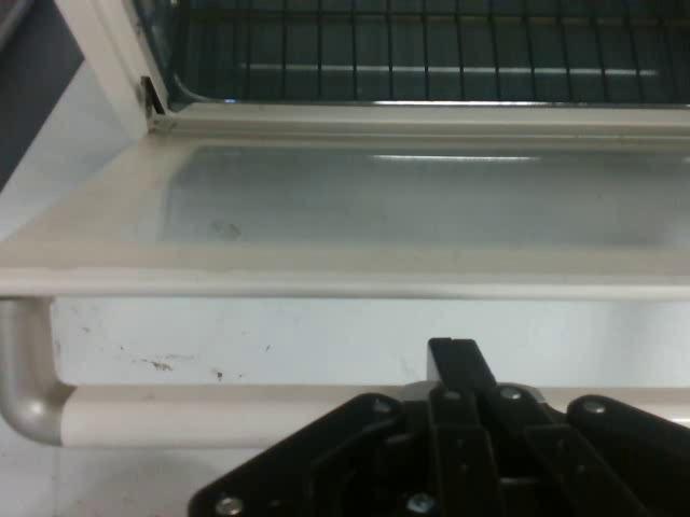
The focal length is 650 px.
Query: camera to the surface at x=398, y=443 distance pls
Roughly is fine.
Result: It's 5 inches away.
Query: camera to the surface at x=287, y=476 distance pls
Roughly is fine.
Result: It's 4 inches away.
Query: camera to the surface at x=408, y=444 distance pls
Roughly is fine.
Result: It's 5 inches away.
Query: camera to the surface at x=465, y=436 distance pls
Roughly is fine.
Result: It's 4 inches away.
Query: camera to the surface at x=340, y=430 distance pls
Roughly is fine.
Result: It's 5 inches away.
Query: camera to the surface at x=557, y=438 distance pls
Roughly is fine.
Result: It's 5 inches away.
